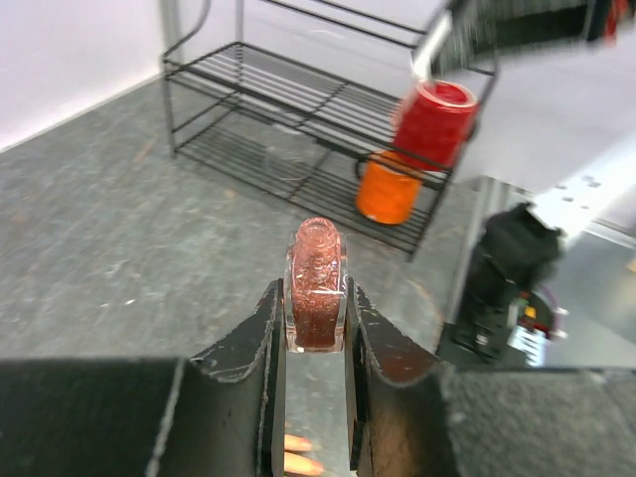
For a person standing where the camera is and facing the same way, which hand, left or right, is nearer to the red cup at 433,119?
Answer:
right
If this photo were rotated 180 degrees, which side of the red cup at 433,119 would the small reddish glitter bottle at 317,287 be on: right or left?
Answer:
right
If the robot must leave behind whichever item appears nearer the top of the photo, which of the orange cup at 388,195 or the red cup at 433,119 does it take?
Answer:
the orange cup
